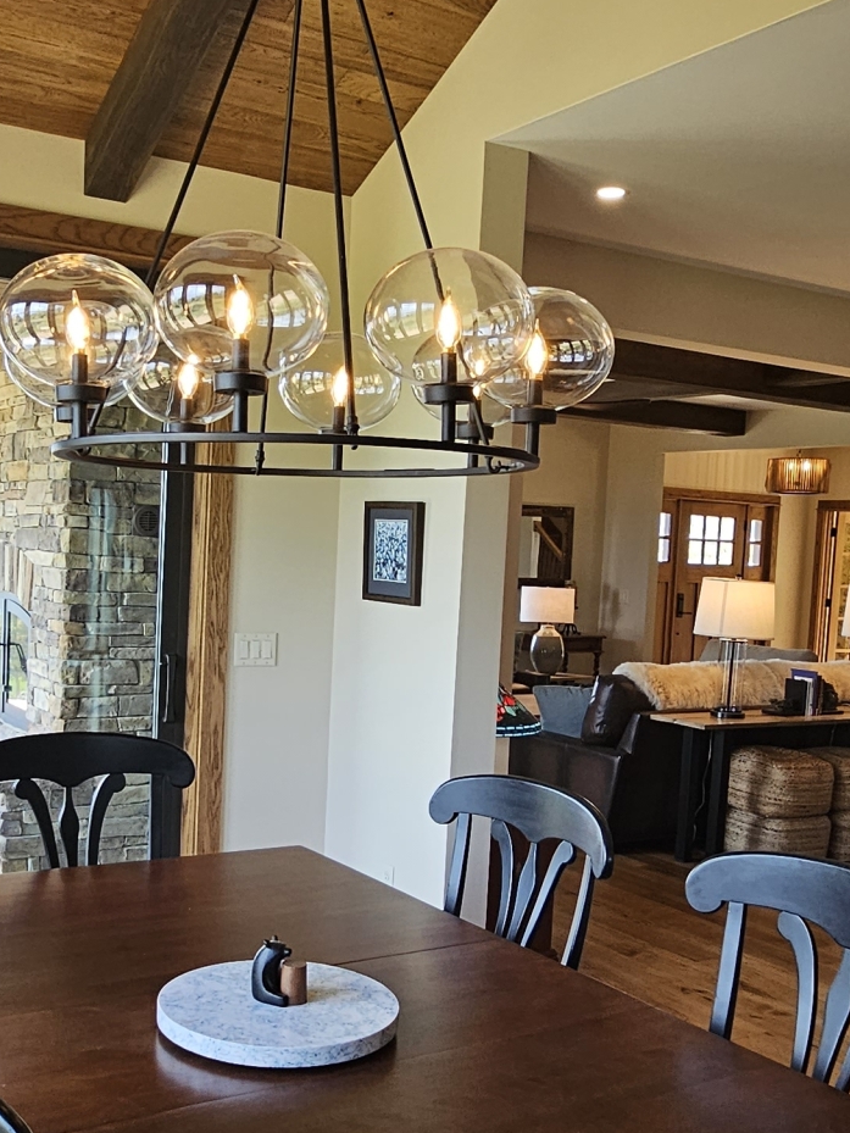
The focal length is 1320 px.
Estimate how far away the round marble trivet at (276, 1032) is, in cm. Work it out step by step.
Edge pixels: (155, 1015), (399, 1015)
Actual span ≈ 35.2 cm
Span in pixels = 399 - 155 = 244 px
Distance from the camera = focal length × actual span / span in pixels = 1320 × 35.2 / 244 = 190.4 cm
